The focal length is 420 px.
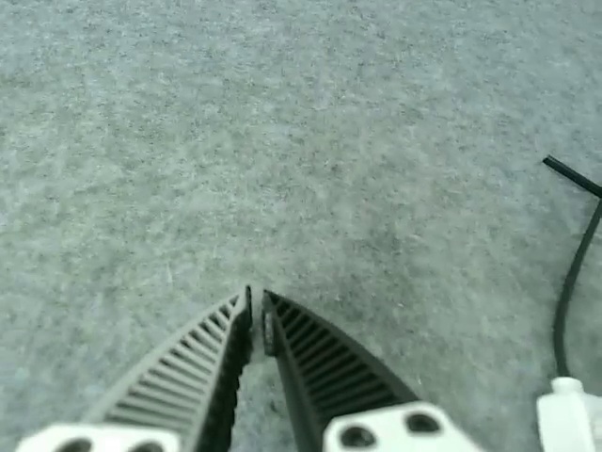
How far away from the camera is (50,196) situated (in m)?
0.20

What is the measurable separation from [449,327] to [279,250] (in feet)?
0.28

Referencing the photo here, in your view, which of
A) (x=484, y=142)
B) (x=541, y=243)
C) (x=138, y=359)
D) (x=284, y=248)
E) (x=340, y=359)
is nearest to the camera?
(x=340, y=359)

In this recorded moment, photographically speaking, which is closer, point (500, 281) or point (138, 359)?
point (138, 359)

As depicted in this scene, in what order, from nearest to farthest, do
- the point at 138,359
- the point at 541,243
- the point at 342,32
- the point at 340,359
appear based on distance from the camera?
1. the point at 340,359
2. the point at 138,359
3. the point at 541,243
4. the point at 342,32

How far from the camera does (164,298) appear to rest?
0.18 meters

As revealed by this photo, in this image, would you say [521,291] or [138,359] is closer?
[138,359]

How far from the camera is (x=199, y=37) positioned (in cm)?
26.7

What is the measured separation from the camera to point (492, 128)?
0.854 ft

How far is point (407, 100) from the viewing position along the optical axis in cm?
26.3

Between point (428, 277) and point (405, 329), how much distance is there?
30mm

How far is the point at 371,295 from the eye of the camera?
0.20 m

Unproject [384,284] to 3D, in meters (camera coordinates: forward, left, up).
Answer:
(0.201, -0.040, -0.028)

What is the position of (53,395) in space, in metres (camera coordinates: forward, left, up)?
(0.162, 0.094, -0.065)

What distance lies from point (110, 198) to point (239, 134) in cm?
7.5

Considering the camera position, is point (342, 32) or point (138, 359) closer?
point (138, 359)

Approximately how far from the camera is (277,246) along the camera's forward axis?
0.20 metres

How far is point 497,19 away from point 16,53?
32.2 centimetres

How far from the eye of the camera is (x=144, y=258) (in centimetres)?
19.2

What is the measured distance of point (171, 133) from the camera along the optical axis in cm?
22.9

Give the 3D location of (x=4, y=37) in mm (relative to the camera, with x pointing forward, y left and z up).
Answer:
(248, 173, 111)

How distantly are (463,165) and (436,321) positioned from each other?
97 millimetres

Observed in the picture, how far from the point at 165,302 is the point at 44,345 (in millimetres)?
48
